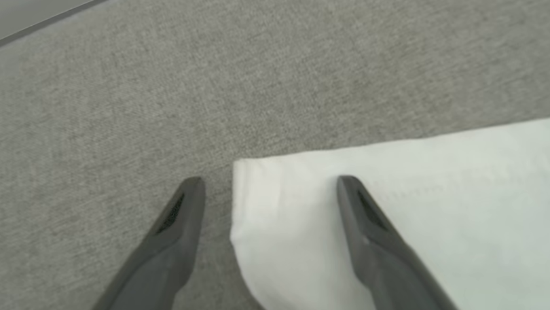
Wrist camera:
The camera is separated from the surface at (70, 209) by 4.2 inches.
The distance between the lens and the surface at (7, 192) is 4.3 inches.
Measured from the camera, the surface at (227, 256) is 3.9 inches away.
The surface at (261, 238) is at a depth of 3.9 inches.
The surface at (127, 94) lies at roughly 4.6 inches from the camera.
